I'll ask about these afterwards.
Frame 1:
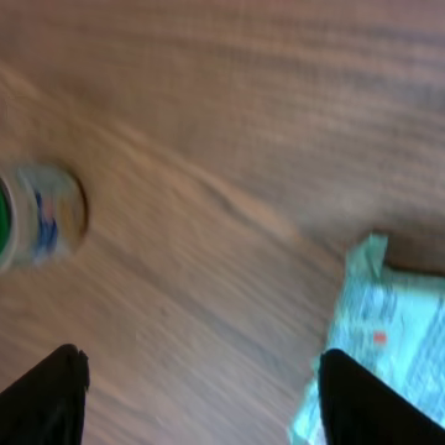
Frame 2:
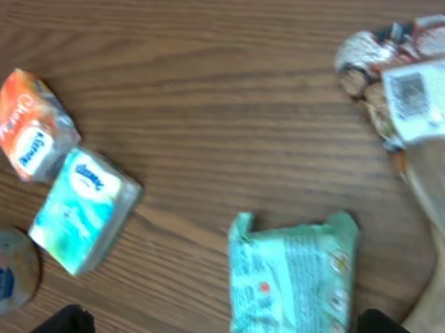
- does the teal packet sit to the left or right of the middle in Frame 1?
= right
